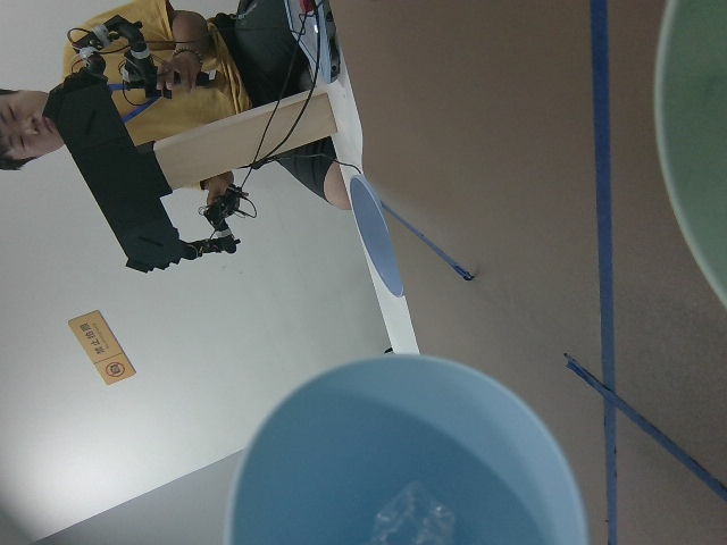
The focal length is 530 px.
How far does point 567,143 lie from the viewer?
26.6cm

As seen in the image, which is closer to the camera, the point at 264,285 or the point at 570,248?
the point at 570,248

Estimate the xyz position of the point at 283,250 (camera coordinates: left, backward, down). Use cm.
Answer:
(39.8, -260.3, -12.4)

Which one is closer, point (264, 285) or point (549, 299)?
point (549, 299)

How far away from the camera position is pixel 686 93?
0.424 ft

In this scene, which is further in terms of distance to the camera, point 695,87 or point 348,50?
point 348,50

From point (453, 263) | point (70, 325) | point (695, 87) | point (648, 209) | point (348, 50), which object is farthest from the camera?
point (70, 325)

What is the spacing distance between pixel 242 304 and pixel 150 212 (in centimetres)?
151.7

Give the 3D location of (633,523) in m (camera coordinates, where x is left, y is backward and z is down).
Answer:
(-0.182, -0.355, 0.168)

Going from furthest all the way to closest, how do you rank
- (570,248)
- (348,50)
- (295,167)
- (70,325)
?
(70,325), (295,167), (348,50), (570,248)

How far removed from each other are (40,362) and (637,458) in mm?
2703

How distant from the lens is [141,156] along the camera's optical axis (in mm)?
1093

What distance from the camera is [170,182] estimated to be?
44.81 inches

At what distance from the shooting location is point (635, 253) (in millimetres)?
249

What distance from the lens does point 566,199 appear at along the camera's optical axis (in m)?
0.28

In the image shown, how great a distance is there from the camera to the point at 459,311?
0.53 m

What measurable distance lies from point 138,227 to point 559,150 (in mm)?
1059

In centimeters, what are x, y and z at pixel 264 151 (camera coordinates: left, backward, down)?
(22.1, -116.9, -27.5)

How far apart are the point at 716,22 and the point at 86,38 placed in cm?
121.7

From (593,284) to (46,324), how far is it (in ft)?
8.58

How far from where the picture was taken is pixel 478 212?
0.40 meters

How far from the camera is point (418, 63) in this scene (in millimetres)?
398

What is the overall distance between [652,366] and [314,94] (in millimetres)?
1031
